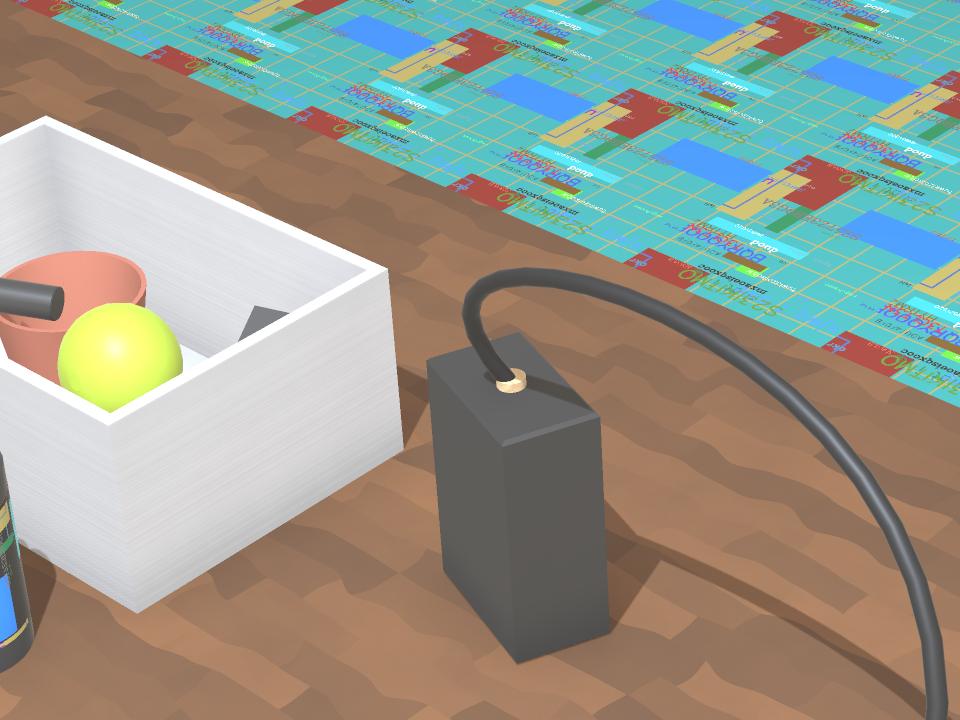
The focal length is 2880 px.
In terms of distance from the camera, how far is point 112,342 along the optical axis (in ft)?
5.111

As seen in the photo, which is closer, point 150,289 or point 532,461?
point 532,461

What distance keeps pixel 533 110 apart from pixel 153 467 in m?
1.907

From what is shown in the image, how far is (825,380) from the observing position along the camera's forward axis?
5.516 feet

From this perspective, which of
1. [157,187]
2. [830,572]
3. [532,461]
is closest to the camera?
[532,461]

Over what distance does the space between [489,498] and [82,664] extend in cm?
23.6

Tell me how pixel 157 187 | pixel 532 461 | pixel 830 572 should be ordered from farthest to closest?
1. pixel 157 187
2. pixel 830 572
3. pixel 532 461

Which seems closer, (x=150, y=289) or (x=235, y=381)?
(x=235, y=381)

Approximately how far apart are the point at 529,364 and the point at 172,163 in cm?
57.0

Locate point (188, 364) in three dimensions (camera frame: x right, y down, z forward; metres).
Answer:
(-0.176, 0.003, 1.732)

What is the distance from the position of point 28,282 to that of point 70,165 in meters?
0.146

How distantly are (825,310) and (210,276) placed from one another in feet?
4.423

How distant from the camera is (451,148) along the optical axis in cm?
329.2

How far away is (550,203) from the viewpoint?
10.396ft

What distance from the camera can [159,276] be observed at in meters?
1.737

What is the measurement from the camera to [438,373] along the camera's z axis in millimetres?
1459

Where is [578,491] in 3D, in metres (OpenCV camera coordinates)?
(0.049, 0.066, 1.434)

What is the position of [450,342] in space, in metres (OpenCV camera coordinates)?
(-0.018, -0.011, 1.742)

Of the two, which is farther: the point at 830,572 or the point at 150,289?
the point at 150,289

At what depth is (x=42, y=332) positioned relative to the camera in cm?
161.5

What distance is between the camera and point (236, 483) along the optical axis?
1.551 m

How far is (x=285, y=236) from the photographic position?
5.330 ft

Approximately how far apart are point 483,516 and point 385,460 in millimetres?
192
